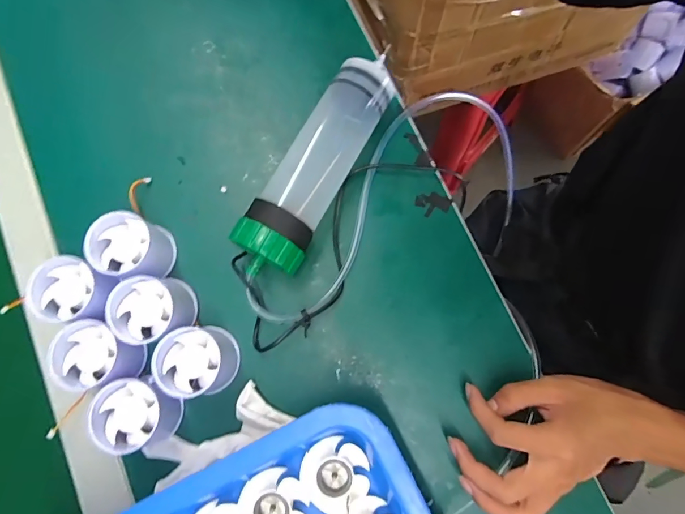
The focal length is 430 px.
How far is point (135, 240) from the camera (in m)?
0.347
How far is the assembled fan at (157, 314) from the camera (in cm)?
35.9
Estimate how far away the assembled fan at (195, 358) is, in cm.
35.1
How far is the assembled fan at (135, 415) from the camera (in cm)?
34.2
